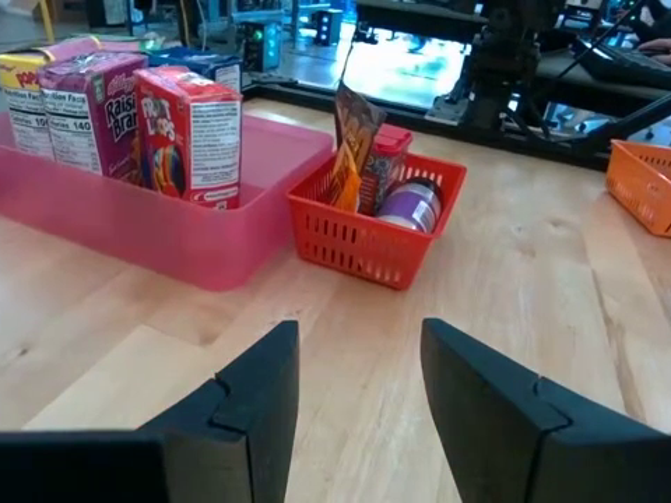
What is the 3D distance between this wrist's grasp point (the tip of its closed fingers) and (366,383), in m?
0.16

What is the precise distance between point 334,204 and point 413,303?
92mm

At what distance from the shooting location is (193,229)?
0.28m

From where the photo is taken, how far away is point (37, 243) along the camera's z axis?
0.33 m

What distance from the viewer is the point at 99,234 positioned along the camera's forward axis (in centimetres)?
32.0

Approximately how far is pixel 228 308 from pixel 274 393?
23.6 cm

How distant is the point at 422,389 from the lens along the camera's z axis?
0.26m

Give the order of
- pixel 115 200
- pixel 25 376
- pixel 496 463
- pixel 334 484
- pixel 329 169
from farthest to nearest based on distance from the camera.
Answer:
pixel 329 169, pixel 115 200, pixel 25 376, pixel 334 484, pixel 496 463

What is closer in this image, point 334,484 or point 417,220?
point 334,484

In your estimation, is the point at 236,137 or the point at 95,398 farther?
the point at 236,137

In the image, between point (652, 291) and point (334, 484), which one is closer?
point (334, 484)

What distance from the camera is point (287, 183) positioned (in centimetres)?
32.4

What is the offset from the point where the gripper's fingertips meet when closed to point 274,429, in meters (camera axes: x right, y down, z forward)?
(-0.015, 0.010, -0.034)

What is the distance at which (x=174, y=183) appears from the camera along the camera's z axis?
0.30 metres

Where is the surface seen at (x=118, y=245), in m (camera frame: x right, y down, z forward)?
(-0.157, -0.005, 0.319)

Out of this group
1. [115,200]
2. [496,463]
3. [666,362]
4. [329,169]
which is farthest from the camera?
[329,169]

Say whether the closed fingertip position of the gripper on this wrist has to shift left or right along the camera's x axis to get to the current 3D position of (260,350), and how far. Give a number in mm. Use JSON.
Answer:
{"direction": "left", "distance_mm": 20}

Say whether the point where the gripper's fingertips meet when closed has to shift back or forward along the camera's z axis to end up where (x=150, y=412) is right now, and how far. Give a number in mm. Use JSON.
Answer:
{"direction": "forward", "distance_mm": 115}

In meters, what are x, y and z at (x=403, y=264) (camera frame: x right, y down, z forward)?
(0.047, 0.009, 0.319)

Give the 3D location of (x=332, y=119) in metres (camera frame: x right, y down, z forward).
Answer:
(-0.006, -0.205, 0.703)

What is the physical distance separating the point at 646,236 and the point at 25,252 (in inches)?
22.74

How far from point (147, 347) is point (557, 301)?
0.988ft

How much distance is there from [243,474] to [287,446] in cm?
3.0

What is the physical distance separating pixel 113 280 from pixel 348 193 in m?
0.17

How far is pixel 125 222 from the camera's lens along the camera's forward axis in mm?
301

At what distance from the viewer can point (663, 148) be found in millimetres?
542

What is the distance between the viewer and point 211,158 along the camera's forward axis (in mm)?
290
